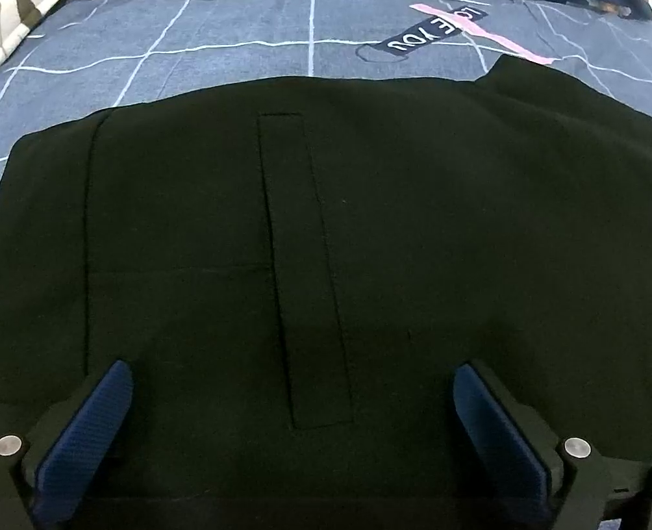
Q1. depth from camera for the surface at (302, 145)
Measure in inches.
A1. 5.4 in

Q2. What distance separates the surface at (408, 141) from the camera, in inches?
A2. 5.6 in

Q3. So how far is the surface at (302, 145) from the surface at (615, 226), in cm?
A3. 13.8 cm

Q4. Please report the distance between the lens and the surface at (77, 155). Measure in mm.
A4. 125 mm

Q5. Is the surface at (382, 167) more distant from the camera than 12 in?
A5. no

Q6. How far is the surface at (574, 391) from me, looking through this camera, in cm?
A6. 10.6 cm

